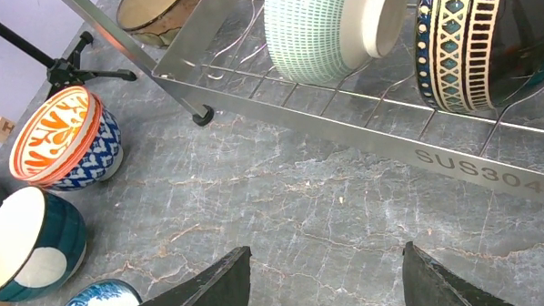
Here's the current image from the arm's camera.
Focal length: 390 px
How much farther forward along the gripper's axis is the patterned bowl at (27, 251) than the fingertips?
The along-axis distance from the fingertips to the patterned bowl at (27, 251) works out to 11.6 centimeters.

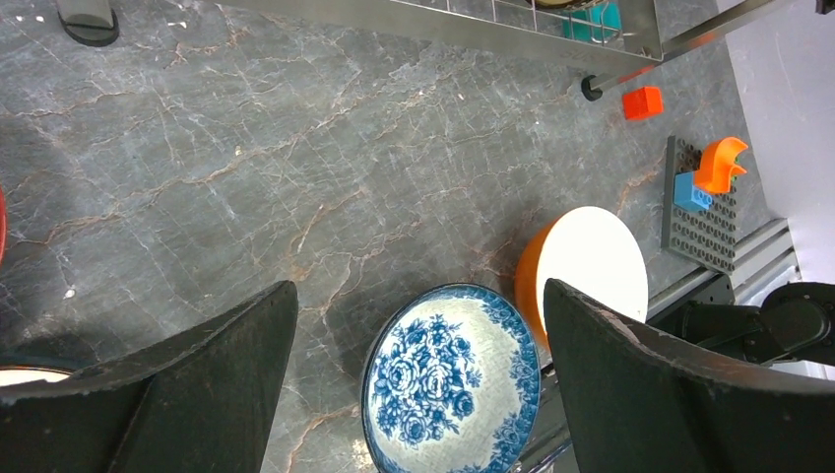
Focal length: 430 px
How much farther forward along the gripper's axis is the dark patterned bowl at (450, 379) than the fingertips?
The along-axis distance from the fingertips to the dark patterned bowl at (450, 379) works out to 2.7 centimeters.

